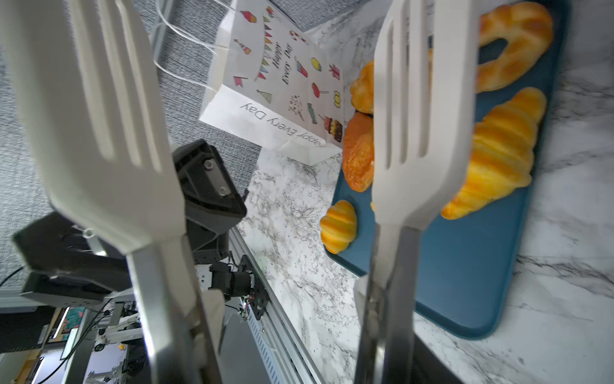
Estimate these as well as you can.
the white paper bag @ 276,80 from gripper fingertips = 35.3 cm
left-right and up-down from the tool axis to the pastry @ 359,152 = 11.1 cm to the right, 3.4 cm down
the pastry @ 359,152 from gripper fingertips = 31.6 cm
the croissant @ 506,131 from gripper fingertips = 26.9 cm
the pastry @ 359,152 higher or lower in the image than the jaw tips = higher
